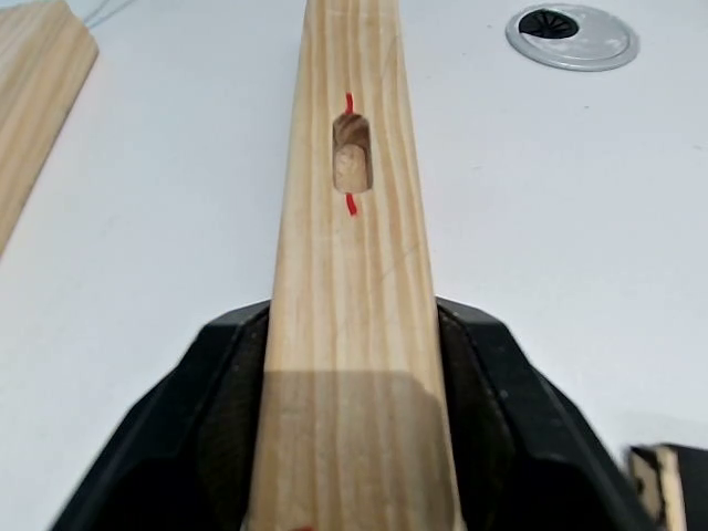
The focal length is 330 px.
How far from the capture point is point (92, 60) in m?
0.16

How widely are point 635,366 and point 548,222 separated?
0.05m

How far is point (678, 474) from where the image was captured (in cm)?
6.3

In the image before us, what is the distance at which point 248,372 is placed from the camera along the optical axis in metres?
0.07

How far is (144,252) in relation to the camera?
11.2 centimetres

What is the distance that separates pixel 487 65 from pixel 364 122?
0.265 feet

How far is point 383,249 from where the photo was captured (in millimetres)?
87

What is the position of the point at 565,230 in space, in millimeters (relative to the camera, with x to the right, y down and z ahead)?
(67, -17, 107)

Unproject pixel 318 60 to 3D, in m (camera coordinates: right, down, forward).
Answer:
(-0.012, -0.078, 0.117)

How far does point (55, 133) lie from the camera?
138 mm

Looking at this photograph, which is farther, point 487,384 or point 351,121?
point 351,121

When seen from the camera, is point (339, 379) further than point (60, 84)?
No

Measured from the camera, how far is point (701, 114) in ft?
0.41

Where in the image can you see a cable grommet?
[570, 35]

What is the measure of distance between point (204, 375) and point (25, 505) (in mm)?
62

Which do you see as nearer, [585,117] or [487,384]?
[487,384]

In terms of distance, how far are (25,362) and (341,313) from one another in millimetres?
94

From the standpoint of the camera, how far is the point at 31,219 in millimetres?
121
